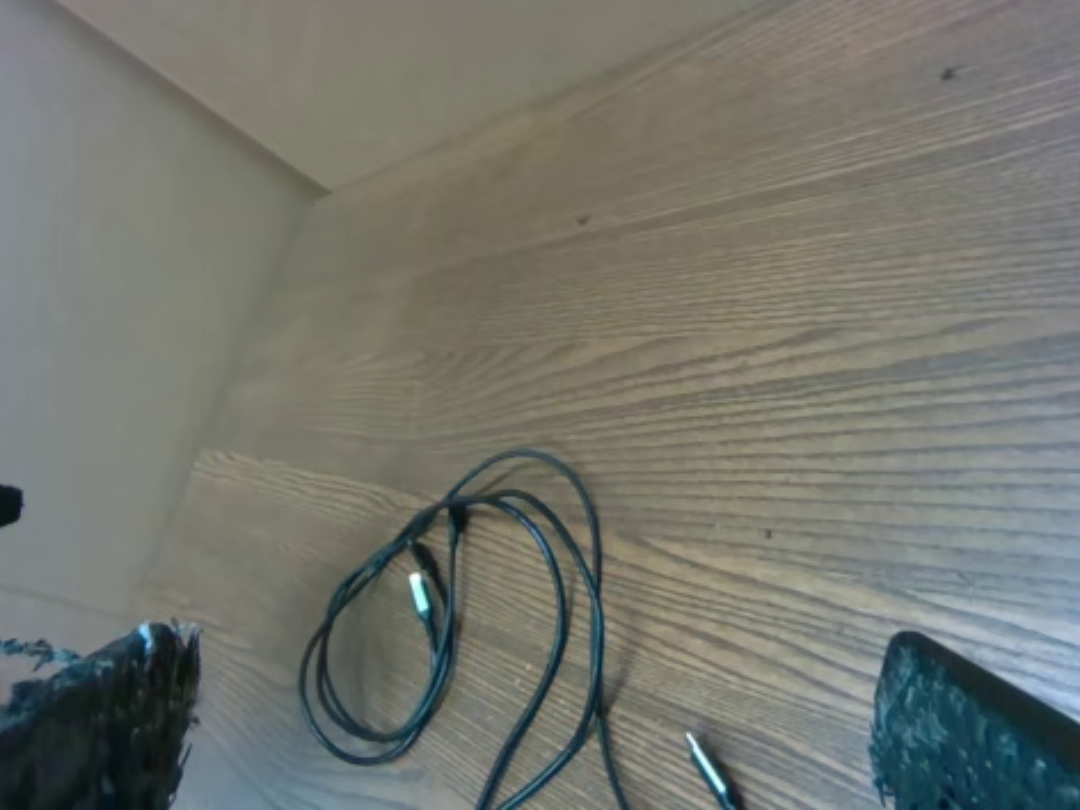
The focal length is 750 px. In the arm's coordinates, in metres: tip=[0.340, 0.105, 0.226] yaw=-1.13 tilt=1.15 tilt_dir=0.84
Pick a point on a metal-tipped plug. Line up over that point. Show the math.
Metal-tipped plug: at (696, 753)
Going straight down, the gripper lands at: (1020, 792)
Gap right in the image ≈ -0.122 m
Gap up in the image ≈ 0.021 m
Image right, in the arm's axes = (cos(yaw), sin(yaw)) = (cos(-1.13), sin(-1.13)) = (0.427, -0.904)
Image up, in the arm's axes = (-sin(yaw), cos(yaw)) = (0.904, 0.427)
Move = gap right · image right + gap up · image up = -0.122 · (0.427, -0.904) + 0.021 · (0.904, 0.427) = (-0.033, 0.119) m
New position = tip + move = (0.340, 0.105) + (-0.033, 0.119) = (0.307, 0.224) m
Length of the move = √((-0.033)² + 0.119²) = 0.123 m
Lined up to begin with (within 0.02 m)? 0.123 ≥ 0.02, so no
